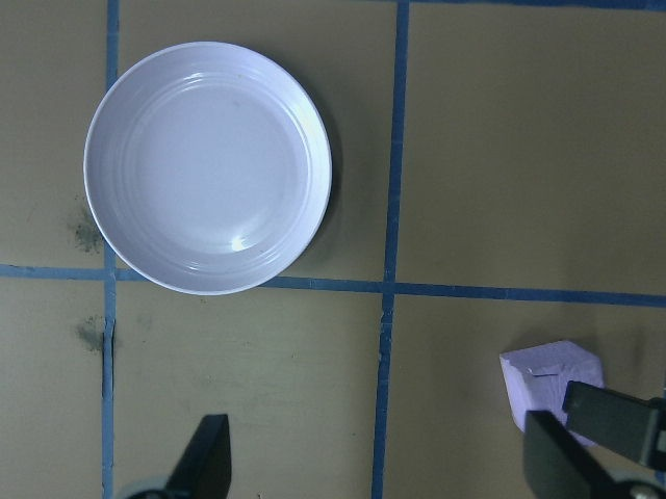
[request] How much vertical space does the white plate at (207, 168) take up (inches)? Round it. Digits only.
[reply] 1
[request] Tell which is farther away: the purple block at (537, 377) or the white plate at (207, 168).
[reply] white plate
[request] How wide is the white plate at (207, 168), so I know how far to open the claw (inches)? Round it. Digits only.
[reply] 8
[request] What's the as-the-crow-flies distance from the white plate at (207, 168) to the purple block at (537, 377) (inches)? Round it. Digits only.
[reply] 12
